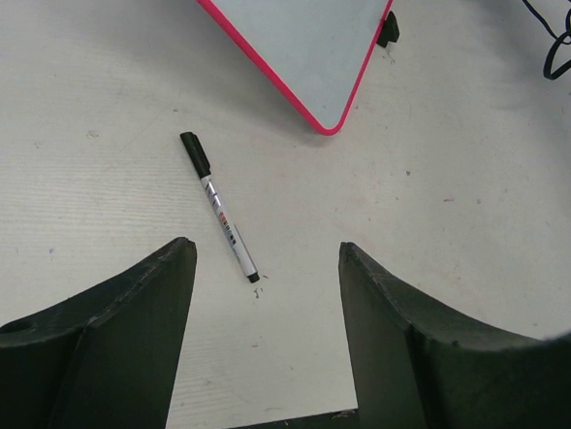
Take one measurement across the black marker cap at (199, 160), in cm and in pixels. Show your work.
Real size ≈ 4.2 cm
Edge pixels: (186, 132), (207, 176)
Size in pixels = √((207 - 186)² + (176 - 132)²) = 49 px
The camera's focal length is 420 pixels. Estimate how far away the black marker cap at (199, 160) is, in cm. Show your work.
Distance = focal length · real size / size in pixels = 420 · 4.2 / 49 = 36.0 cm
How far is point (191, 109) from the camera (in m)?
0.373
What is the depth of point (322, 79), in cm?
38.4
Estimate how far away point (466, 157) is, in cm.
46.4
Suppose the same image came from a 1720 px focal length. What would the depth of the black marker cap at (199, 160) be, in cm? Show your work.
Distance = focal length · real size / size in pixels = 1720 · 4.2 / 49 = 147.4 cm
